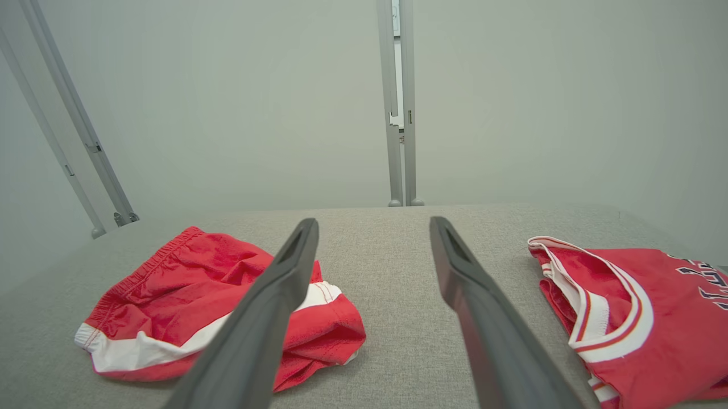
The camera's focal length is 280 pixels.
With the spot at pixel column 587, row 366 as zero, what's the depth of the spot at pixel column 590, row 100?
=> That's about 465 mm.
Estimate the camera's range to the spot at pixel column 365, row 259.
=> 382 mm, roughly.
Please report the distance between the lens and the folded red jersey seen at column 631, row 307.
=> Somewhere near 235 mm.
How far apart, point to point, are the shorts seen at column 188, row 295 and the folded red jersey seen at column 631, row 307?
=> That's roughly 432 mm.
